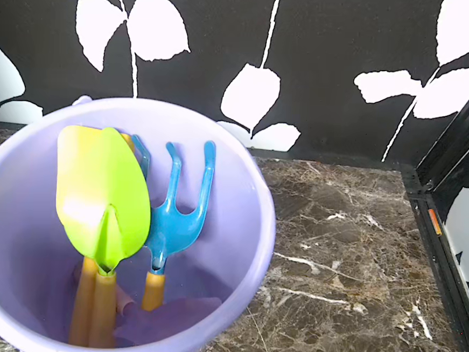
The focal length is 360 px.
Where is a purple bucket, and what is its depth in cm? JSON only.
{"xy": [17, 259], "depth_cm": 27.9}
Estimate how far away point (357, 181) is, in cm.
53.0
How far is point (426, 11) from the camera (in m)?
0.411
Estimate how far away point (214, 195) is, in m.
0.323
